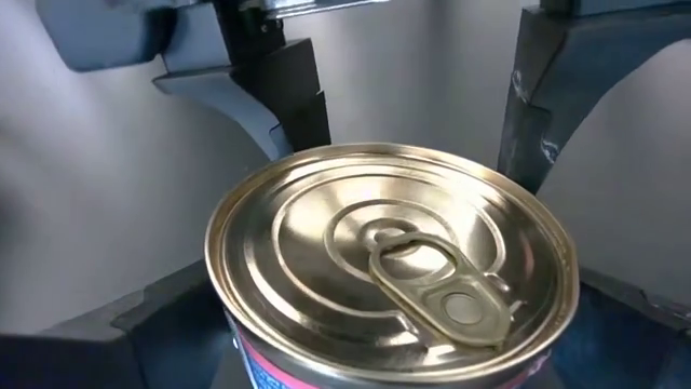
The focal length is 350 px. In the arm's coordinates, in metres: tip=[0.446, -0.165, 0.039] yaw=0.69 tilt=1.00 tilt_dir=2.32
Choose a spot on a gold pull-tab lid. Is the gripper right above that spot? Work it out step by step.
Gold pull-tab lid: at (390, 269)
Spot straight below the gripper: (380, 259)
Error right in the picture: about 0.002 m
Error up in the picture: about -0.016 m
Picture right, in the arm's axes = (cos(yaw), sin(yaw)) = (cos(0.69), sin(0.69)) = (0.771, 0.637)
Picture up, in the arm's axes = (-sin(yaw), cos(yaw)) = (-0.637, 0.771)
Move = error right * picture right + error up * picture up = 0.002 * (0.771, 0.637) + (-0.016) * (-0.637, 0.771) = (0.012, -0.011) m
Target = tip + move = (0.446, -0.165) + (0.012, -0.011) = (0.458, -0.176) m
Distance to move = sqrt(0.012^2 + (-0.011)^2) = 0.016 m
Lined up (within 0.02 m)? 0.016 < 0.02, so yes
